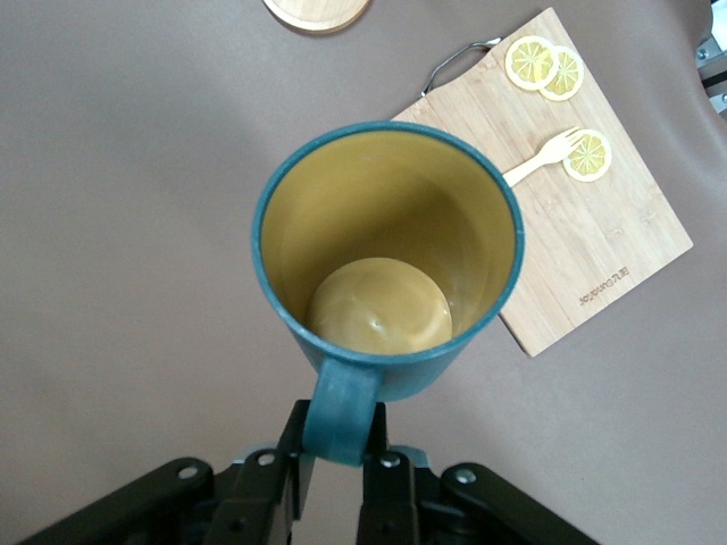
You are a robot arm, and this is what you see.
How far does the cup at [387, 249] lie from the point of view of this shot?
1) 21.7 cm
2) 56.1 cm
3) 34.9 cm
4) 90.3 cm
1) 21.7 cm
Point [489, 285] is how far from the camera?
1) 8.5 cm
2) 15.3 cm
2) 15.3 cm
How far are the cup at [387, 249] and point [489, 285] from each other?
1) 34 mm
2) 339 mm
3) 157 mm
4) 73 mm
4) 73 mm
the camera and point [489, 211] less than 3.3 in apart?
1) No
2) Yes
1) No
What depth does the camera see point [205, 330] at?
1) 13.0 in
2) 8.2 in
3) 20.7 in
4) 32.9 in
3) 20.7 in
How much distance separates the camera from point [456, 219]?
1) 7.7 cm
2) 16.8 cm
2) 16.8 cm
